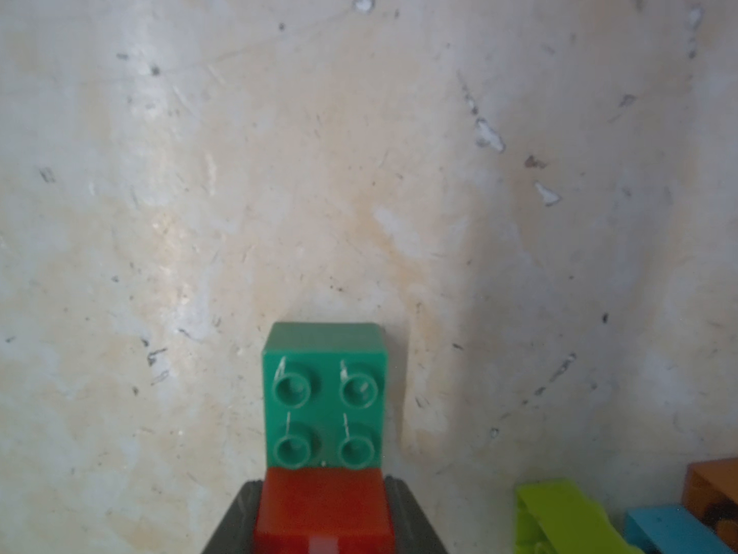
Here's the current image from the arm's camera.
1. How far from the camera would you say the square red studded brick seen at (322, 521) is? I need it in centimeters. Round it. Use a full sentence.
The z-distance from the camera to the square red studded brick seen at (322, 521) is 7 cm.
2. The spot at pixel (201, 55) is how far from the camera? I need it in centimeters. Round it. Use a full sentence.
Looking through the camera, the spot at pixel (201, 55) is about 8 cm away.
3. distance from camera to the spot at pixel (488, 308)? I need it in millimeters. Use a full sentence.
The distance between the lens and the spot at pixel (488, 308) is 106 mm.
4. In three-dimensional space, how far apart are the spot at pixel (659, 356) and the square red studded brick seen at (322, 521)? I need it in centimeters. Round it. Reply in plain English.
Straight-line distance, the spot at pixel (659, 356) to the square red studded brick seen at (322, 521): 11 cm.
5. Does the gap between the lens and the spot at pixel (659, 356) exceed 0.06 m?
Yes
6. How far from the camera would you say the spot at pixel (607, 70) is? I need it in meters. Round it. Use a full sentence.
The spot at pixel (607, 70) is at a depth of 0.10 m.
